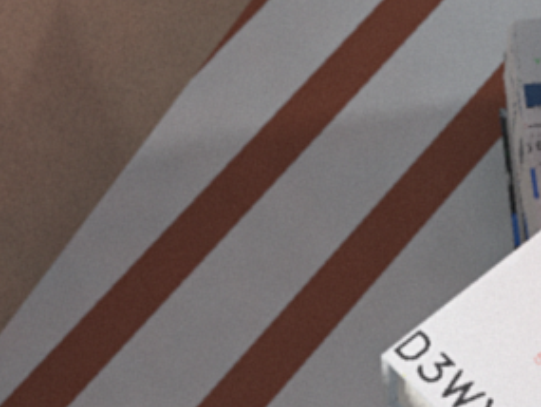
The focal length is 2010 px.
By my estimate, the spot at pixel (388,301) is 487 mm from the camera.
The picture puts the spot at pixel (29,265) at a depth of 485 mm.
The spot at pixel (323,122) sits 517 mm from the camera.
